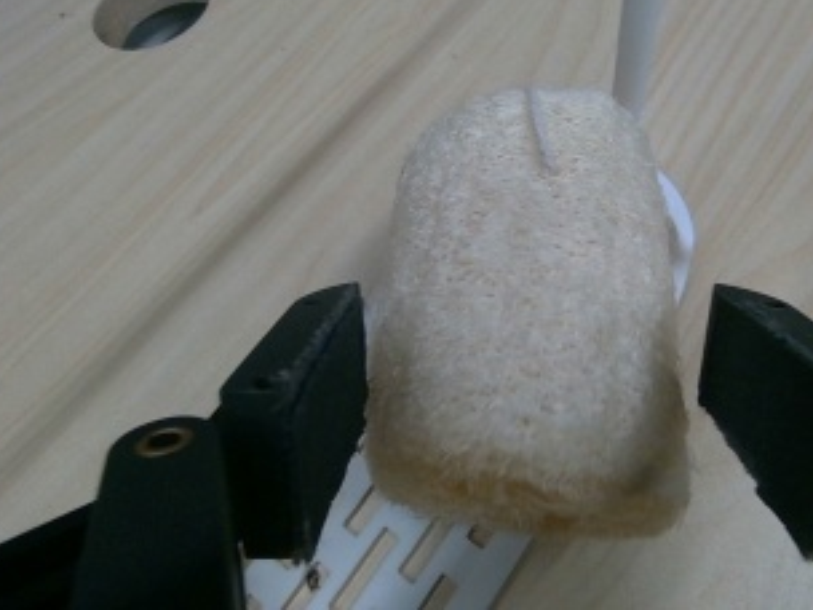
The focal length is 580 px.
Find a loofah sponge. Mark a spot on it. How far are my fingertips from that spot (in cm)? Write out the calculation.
Where the fingertips would meet: at (533, 327), depth ≈ 11.4 cm
Loofah sponge: at (533, 317), depth ≈ 10.3 cm
Forward = object depth − fingertip depth = 10.3 − 11.4 = -1.1 cm
Right of the fingertips ≈ -0.1 cm
Down from the fingertips ≈ -0.3 cm
Straight-line distance = √(forward² + right² + down²) = √((-1.1)² + (-0.1)² + (-0.3)²) = 1.1 cm
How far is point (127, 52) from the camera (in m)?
0.229
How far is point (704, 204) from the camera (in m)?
0.181
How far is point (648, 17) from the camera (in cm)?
11.9
